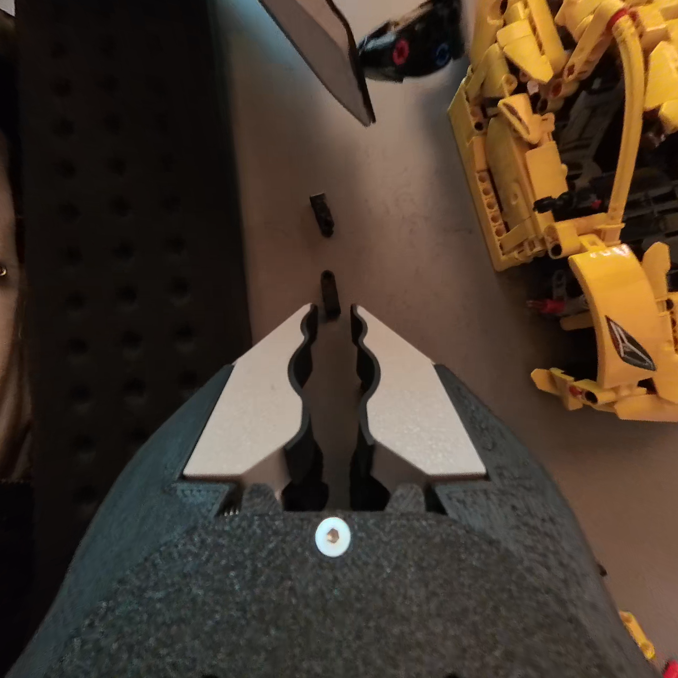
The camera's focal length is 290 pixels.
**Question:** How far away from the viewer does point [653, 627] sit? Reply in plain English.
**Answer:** 14.7 centimeters, roughly.

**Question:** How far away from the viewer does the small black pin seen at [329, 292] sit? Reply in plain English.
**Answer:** 15.1 centimeters, roughly.

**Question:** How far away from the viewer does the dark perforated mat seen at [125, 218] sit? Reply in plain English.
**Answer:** 13.7 centimeters, roughly.

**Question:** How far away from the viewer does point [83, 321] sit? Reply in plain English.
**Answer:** 13.1 centimeters, roughly.

